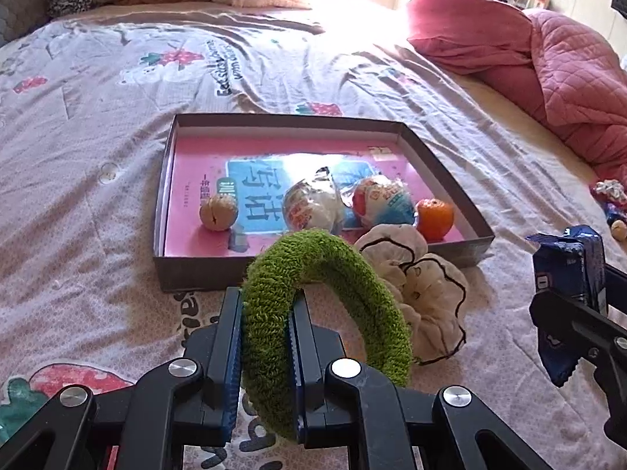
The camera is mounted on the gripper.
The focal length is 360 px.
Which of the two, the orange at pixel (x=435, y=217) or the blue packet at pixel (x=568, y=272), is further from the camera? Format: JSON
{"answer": "orange"}
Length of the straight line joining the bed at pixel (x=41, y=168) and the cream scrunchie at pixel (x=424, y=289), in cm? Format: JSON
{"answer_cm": 39.1}
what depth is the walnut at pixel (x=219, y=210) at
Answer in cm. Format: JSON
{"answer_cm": 29.1}
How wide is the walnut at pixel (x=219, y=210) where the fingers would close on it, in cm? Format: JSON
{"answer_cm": 3.1}
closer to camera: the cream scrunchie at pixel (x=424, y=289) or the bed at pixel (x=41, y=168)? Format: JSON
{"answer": "cream scrunchie"}
